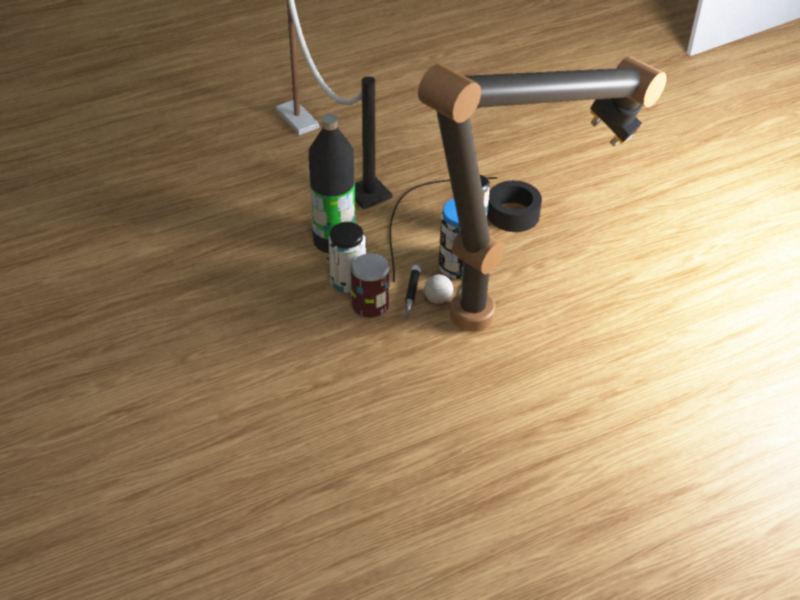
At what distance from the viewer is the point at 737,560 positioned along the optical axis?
184.9 cm

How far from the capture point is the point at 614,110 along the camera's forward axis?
208.3 cm

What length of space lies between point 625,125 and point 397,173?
579 millimetres

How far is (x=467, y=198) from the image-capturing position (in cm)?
192.0

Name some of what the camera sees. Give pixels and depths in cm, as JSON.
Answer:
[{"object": "ball", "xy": [438, 289], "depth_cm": 220.1}]

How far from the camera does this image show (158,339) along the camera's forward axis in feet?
7.10

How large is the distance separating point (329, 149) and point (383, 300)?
30.6cm

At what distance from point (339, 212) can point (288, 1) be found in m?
0.50

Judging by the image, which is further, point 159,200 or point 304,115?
point 304,115

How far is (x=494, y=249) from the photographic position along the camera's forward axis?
2.06m

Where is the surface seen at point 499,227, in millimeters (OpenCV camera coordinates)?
(210, -153, 2392)

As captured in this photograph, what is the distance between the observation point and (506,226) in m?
2.38

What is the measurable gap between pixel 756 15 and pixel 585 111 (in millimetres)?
574

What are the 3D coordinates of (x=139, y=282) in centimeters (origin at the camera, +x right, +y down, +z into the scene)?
(-52.1, -3.5, 226.9)

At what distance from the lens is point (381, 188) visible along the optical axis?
2457 millimetres

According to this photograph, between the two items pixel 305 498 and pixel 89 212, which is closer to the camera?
pixel 305 498

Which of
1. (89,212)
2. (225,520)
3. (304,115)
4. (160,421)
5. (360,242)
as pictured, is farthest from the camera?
(304,115)

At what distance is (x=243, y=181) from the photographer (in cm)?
249.0
